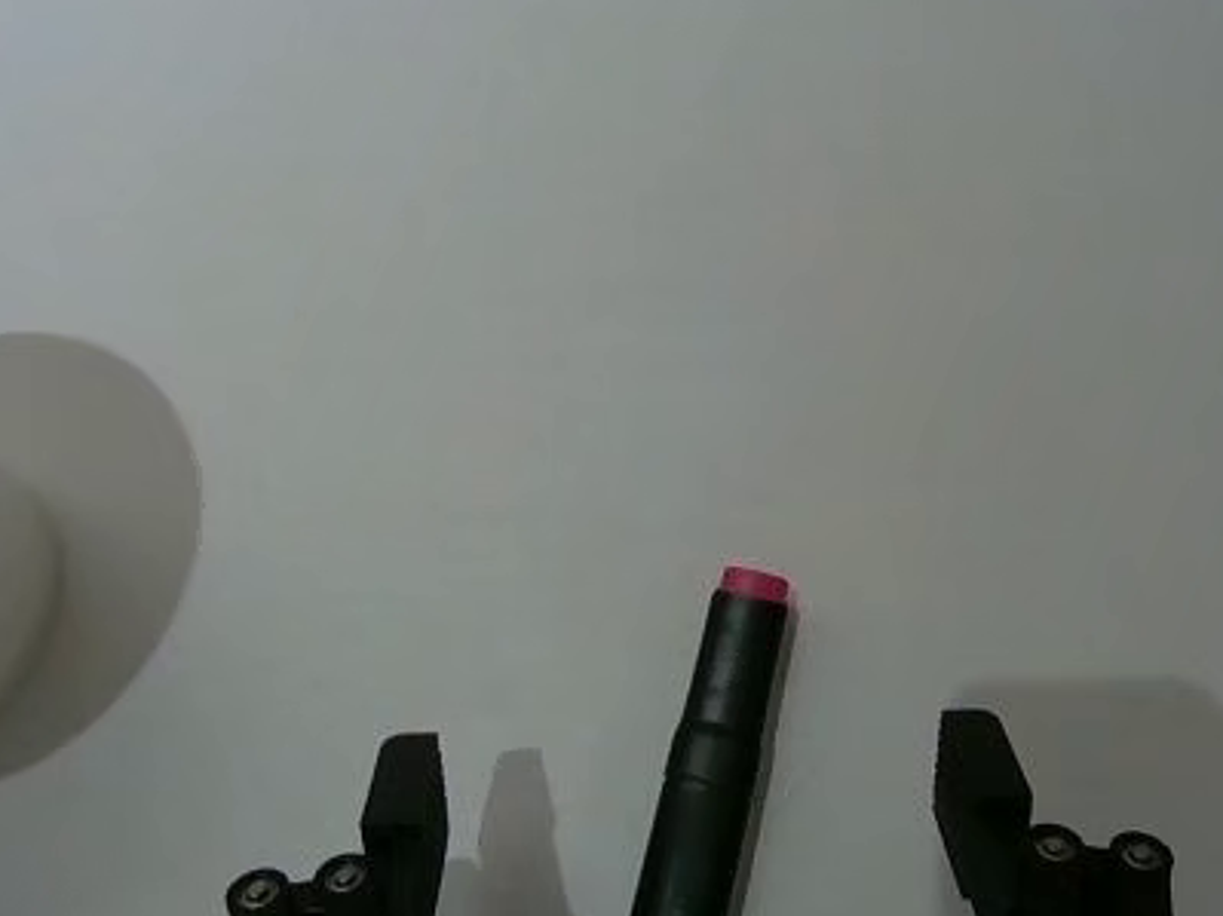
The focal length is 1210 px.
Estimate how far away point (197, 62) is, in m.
0.292
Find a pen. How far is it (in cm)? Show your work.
Location: (718, 761)
Edges: (663, 788), (762, 812)
Size in the image = √((762 − 663)² + (812 − 788)²) = 102 px
Physical size ≈ 1.8 cm
Depth = focal length × physical size / size in the image = 1210 × 1.8 / 102 = 21.4 cm
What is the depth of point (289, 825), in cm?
22.1
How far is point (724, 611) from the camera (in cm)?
21.5
